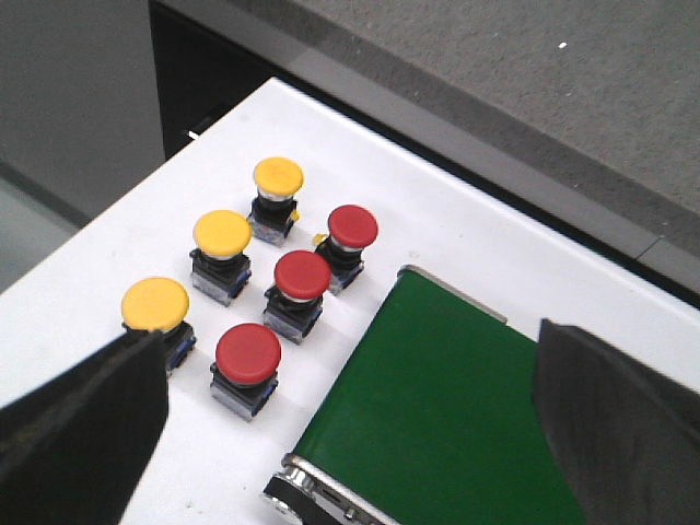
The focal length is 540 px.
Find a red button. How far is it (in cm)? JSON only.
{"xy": [248, 350], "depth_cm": 31.7}
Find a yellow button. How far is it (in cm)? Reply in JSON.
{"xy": [156, 303], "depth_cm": 32.2}
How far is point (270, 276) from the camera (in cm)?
43.4
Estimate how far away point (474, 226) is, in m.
0.514
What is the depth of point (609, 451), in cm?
8.0
